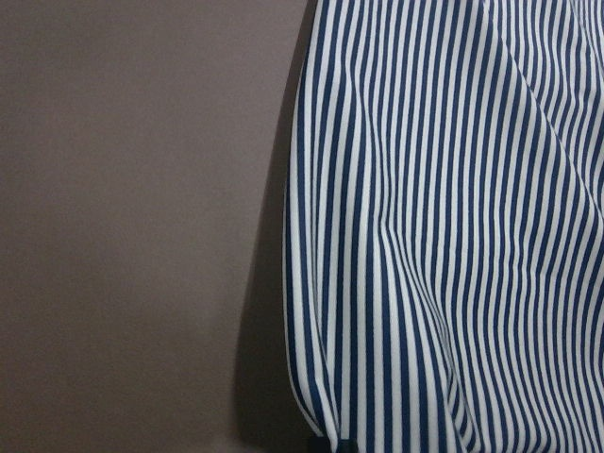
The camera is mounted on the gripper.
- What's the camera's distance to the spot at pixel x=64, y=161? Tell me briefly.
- Estimated at 6.5 in.
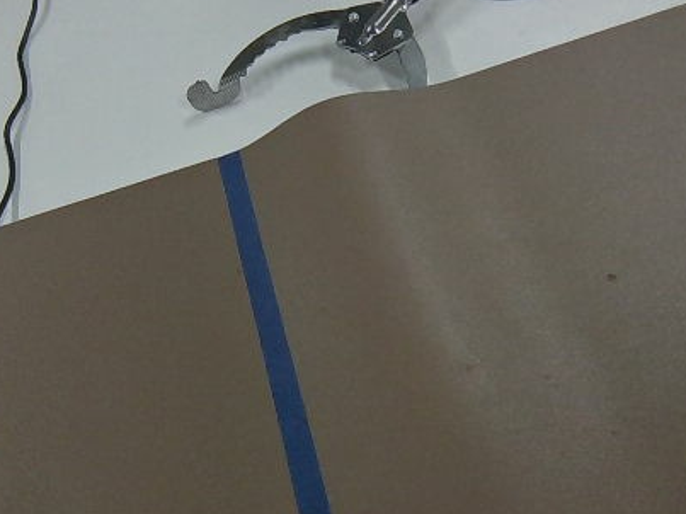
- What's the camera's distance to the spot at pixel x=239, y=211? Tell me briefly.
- Estimated at 12.8 in.
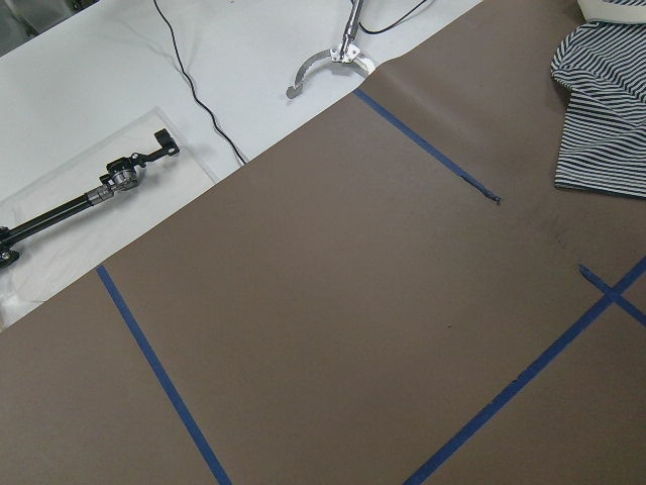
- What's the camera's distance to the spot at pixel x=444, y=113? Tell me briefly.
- Estimated at 23.8 in.
